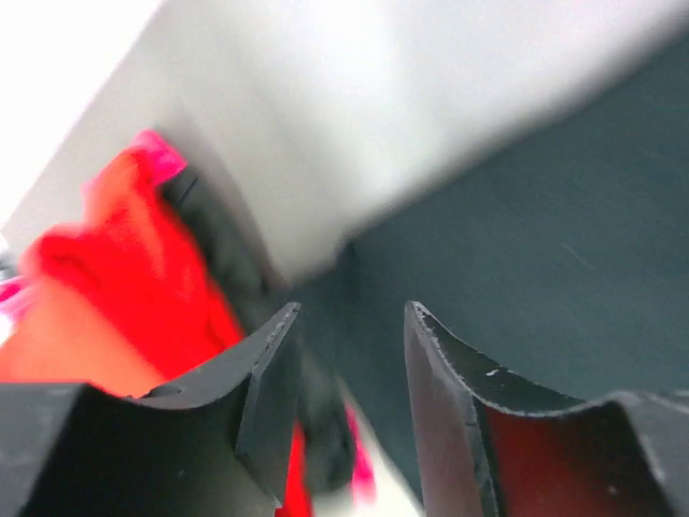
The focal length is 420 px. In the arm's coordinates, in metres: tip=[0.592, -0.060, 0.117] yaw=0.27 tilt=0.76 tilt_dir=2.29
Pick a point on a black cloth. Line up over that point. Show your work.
Black cloth: at (549, 255)
Where the gripper would land: (412, 266)
Offset right in the picture ~ 0.065 m
Offset up in the picture ~ 0.011 m
Picture right, in the arm's axes = (cos(yaw), sin(yaw)) = (cos(0.27), sin(0.27)) = (0.964, 0.267)
Picture up, in the arm's axes = (-sin(yaw), cos(yaw)) = (-0.267, 0.964)
Move = offset right * picture right + offset up * picture up = 0.065 * (0.964, 0.267) + 0.011 * (-0.267, 0.964) = (0.060, 0.028) m
New position = tip + move = (0.592, -0.060) + (0.060, 0.028) = (0.652, -0.032) m
Distance to move = sqrt(0.060**2 + 0.028**2) = 0.066 m
Lined up already (within 0.02 m)? 0.066 >= 0.02, so no
